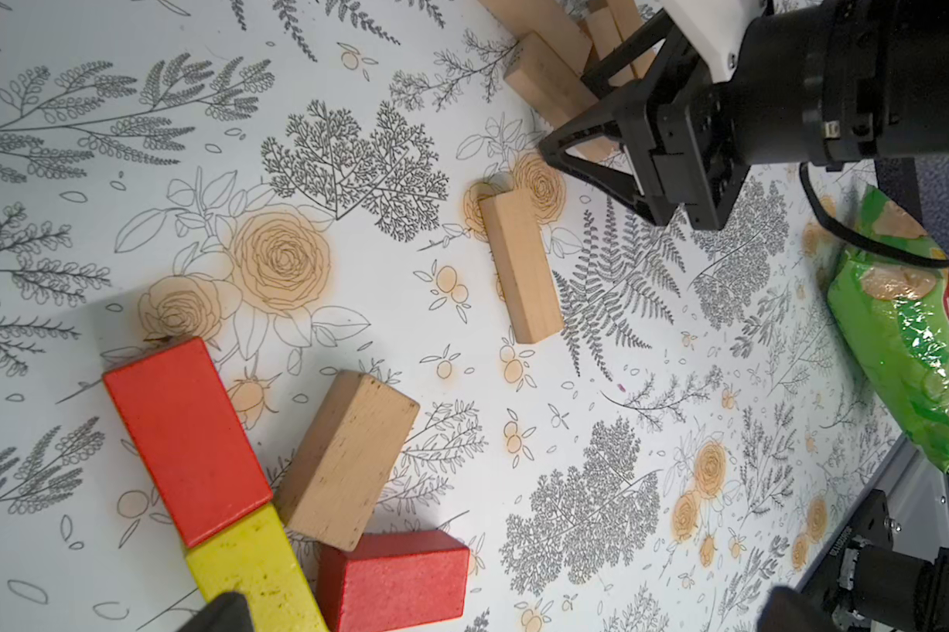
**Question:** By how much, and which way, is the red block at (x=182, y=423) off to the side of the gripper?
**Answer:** left 10.2 centimetres

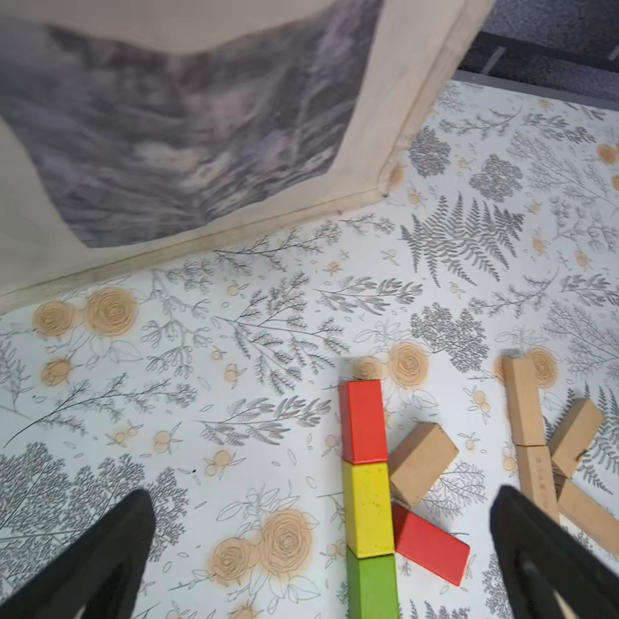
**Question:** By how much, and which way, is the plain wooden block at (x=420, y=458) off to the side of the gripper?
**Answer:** right 8.3 centimetres

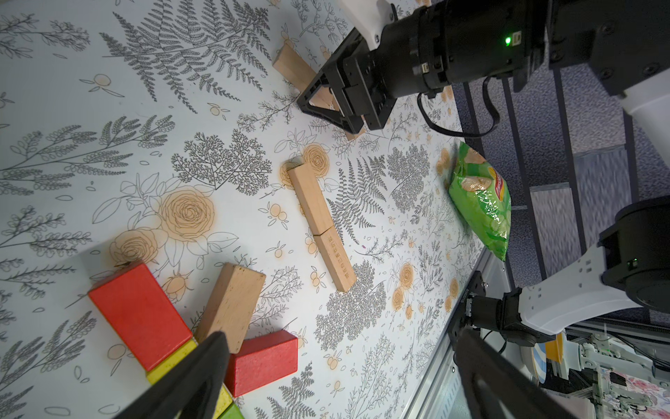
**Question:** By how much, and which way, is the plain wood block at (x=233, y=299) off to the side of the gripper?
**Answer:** left 8.3 centimetres

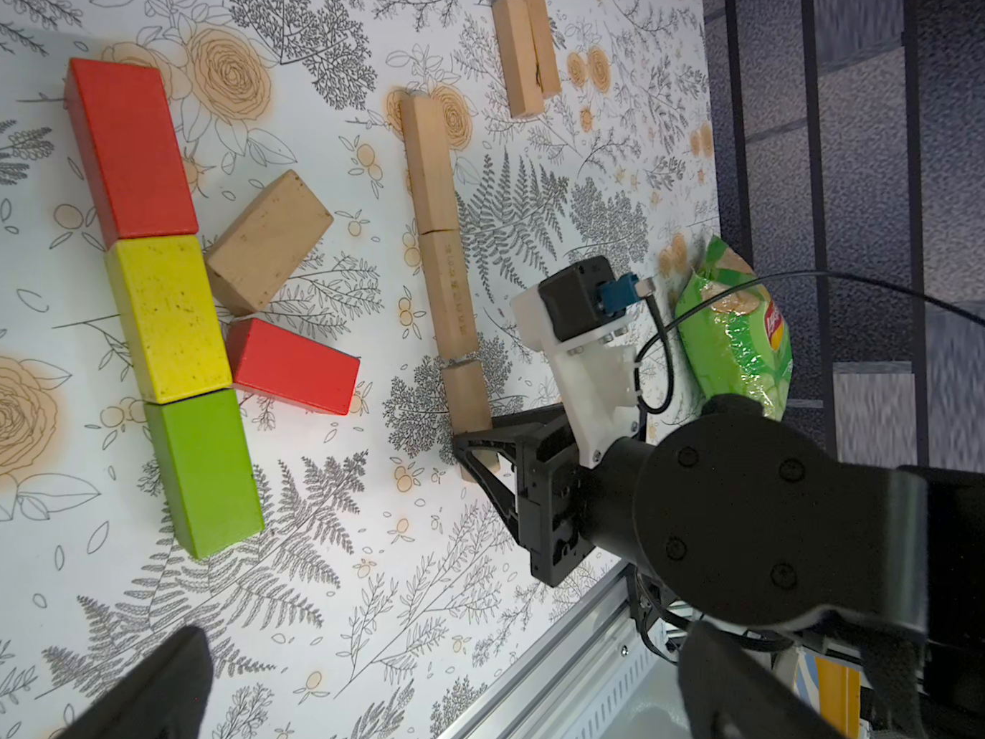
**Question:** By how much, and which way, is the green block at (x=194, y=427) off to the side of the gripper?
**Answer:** left 9.7 centimetres

